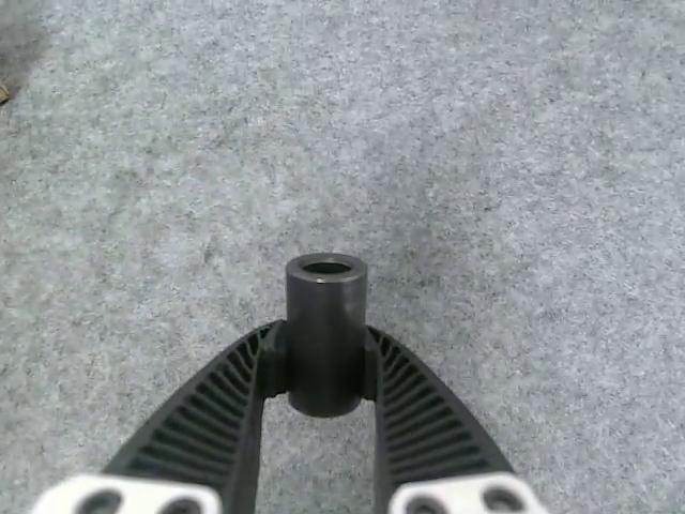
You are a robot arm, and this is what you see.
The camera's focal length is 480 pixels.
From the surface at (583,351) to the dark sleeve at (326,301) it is 0.17 m.
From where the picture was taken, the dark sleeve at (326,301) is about 0.12 m away.
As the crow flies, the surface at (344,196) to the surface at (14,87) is 0.21 m.
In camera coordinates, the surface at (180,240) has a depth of 0.25 m.
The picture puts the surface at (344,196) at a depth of 0.26 m.
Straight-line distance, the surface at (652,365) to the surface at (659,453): 0.04 m.
